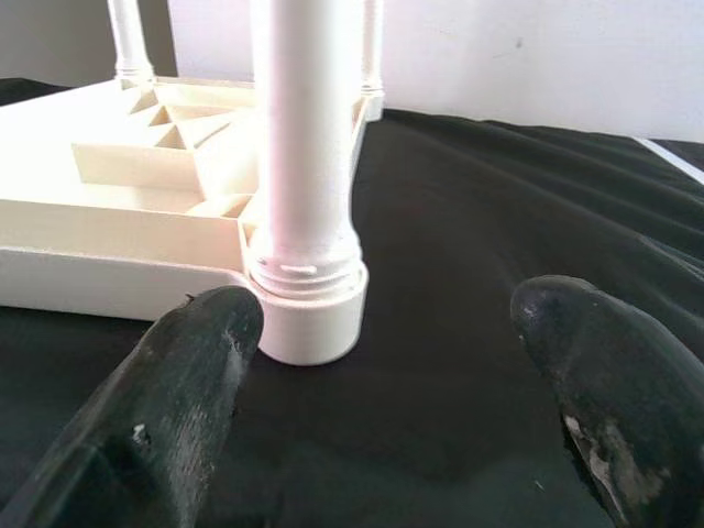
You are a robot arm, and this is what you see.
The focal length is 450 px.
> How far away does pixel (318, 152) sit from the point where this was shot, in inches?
6.3
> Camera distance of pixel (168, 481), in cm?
6.1
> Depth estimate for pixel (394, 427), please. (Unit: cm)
16.6
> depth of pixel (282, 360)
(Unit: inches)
7.2
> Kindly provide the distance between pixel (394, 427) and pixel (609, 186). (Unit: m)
0.393
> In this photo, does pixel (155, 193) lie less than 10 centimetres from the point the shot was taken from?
No
